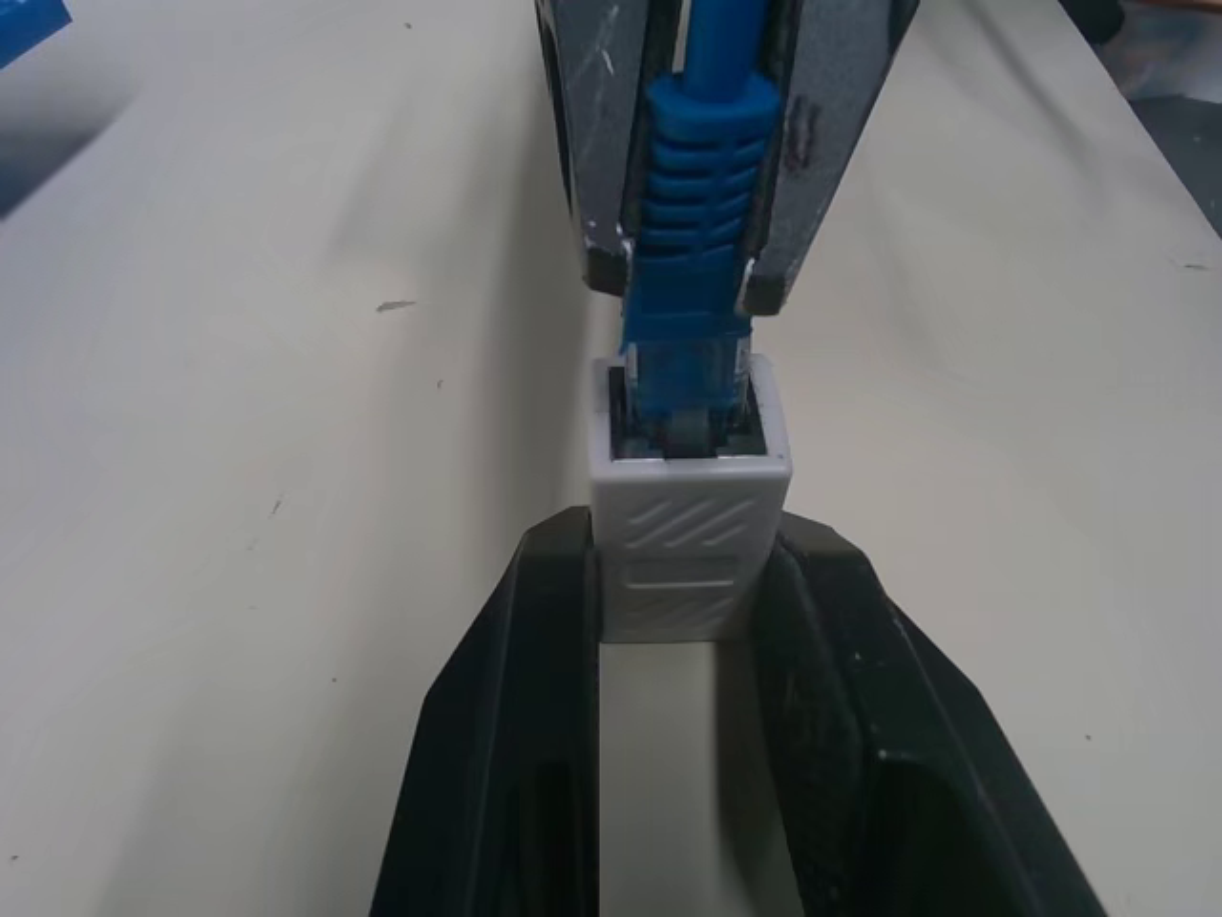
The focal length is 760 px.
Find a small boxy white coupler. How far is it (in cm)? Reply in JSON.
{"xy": [684, 526], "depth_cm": 7.8}
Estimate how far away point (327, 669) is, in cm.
9.6
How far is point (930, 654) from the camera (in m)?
0.07
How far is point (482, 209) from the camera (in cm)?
16.2
